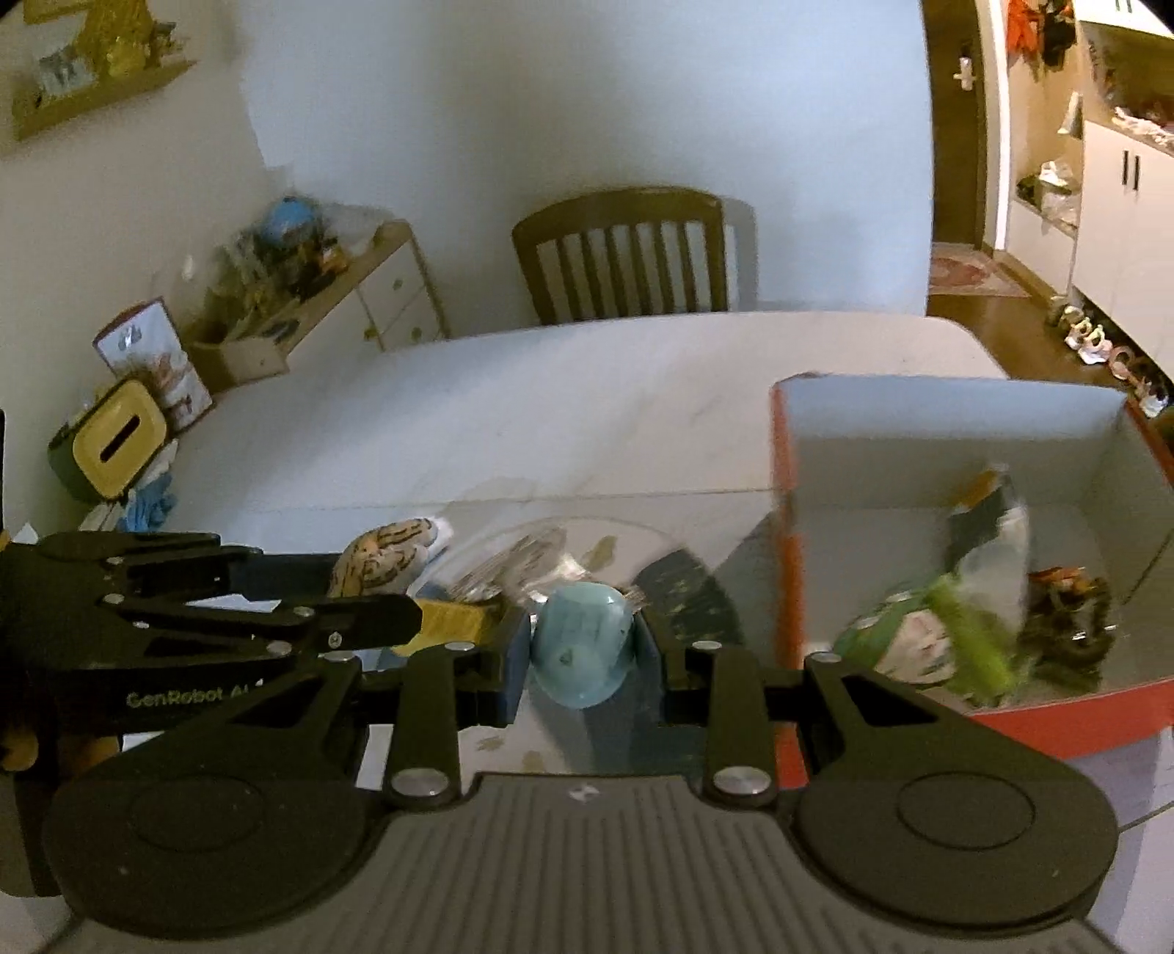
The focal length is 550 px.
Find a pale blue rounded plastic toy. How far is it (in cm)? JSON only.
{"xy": [582, 646], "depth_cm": 13.2}
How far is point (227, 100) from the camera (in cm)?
88.7
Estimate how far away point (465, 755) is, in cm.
29.4
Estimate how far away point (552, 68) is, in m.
0.920
